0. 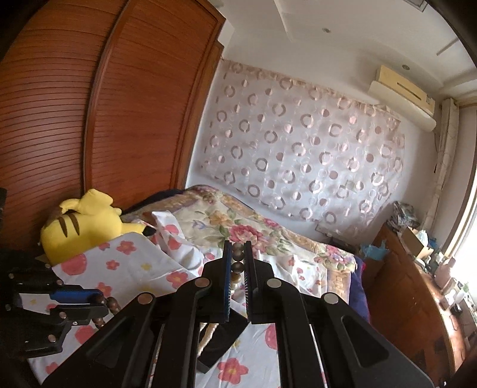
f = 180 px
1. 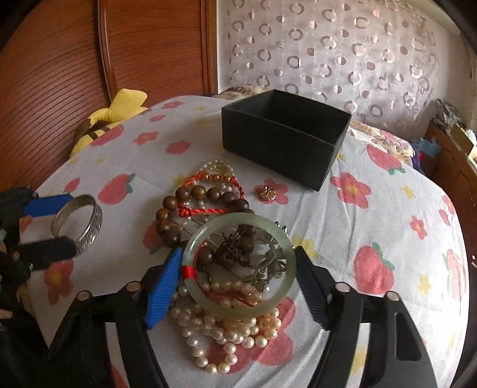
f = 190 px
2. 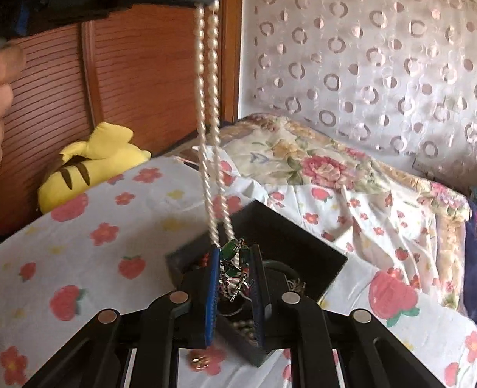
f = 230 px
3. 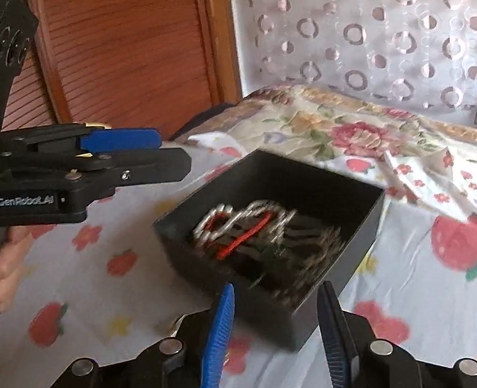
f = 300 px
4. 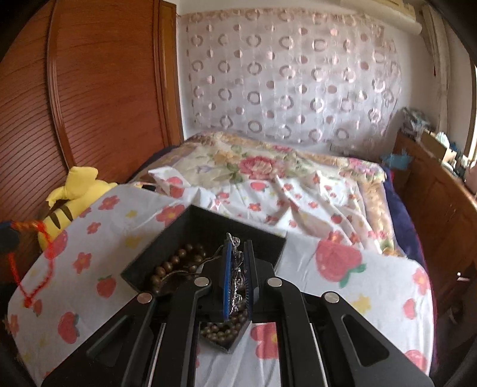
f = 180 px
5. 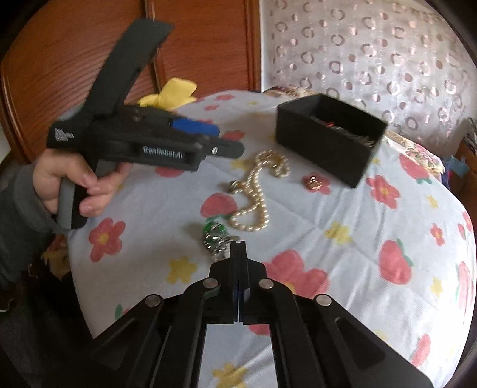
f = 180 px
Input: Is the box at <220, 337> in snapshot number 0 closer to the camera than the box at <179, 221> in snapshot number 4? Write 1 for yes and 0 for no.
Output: 0
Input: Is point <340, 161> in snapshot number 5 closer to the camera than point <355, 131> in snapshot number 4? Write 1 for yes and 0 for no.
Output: 1
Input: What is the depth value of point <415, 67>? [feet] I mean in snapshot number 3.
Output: roughly 5 ft
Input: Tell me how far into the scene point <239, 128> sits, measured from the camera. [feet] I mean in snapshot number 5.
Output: roughly 1 ft
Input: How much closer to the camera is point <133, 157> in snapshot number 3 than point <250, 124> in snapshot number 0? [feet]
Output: 6 ft
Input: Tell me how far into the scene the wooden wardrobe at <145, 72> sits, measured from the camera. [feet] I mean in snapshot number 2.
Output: roughly 3 ft
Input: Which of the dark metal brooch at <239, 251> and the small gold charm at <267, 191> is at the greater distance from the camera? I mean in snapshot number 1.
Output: the small gold charm
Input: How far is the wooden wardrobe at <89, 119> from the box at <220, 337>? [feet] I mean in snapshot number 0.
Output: roughly 3 ft
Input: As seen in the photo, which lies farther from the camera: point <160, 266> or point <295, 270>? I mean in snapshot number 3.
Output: point <160, 266>
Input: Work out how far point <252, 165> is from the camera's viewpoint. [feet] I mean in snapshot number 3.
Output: roughly 1 ft
